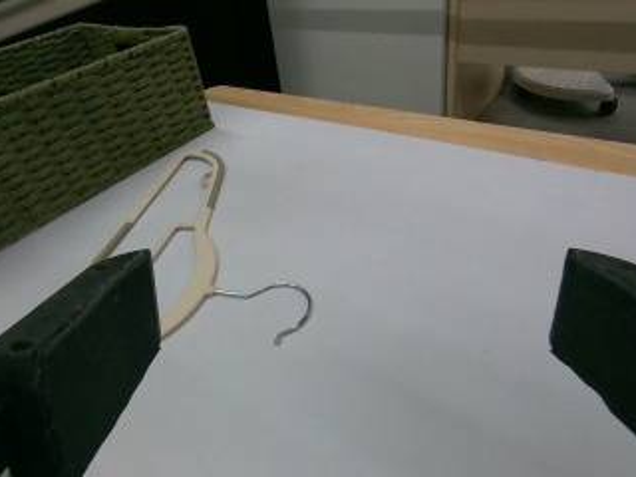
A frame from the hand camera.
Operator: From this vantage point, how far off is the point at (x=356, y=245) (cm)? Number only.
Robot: 33.8
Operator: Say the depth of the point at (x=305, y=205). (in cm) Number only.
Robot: 39.0
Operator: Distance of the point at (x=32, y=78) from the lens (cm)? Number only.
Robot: 59.5
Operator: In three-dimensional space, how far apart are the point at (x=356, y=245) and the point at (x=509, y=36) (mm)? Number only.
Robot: 1274
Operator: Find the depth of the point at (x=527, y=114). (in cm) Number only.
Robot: 174.9
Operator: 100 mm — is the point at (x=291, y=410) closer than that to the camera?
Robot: No.
